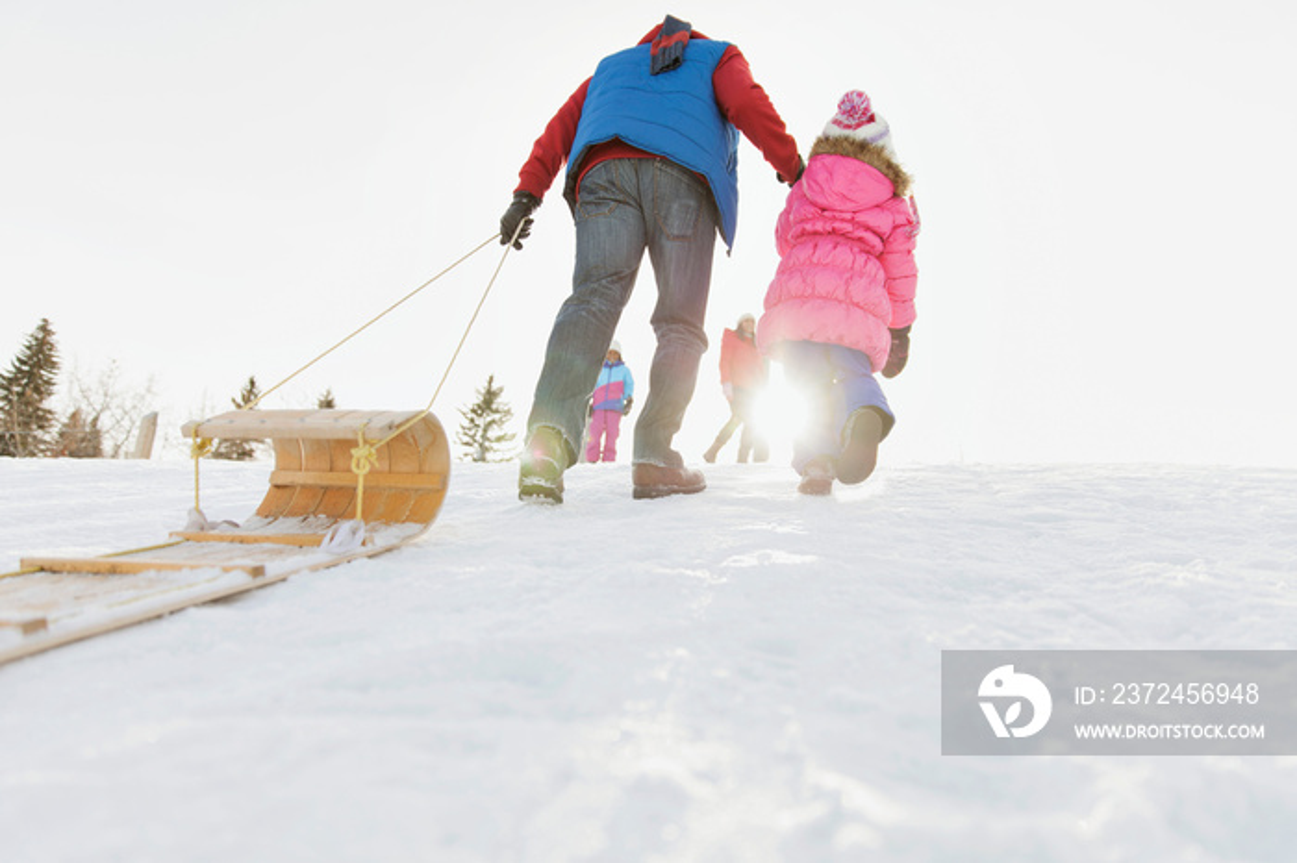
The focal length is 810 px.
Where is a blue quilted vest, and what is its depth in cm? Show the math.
Location: (664, 121)
Opposite edges: (595, 76), (738, 167)
Size in the image = sqrt((738 - 595)^2 + (167 - 76)^2) = 169 px
True size ≈ 54.0 cm
Depth = focal length * true size / size in the image = 810 * 54.0 / 169 = 258.8 cm
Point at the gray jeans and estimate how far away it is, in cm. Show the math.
Location: (604, 293)
Opposite edges: (575, 460), (656, 160)
Size in the image = sqrt((656 - 575)^2 + (460 - 160)^2) = 311 px
True size ≈ 99.9 cm
Depth = focal length * true size / size in the image = 810 * 99.9 / 311 = 260.2 cm
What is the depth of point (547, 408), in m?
2.501
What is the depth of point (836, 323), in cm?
288.1
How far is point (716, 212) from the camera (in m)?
2.708
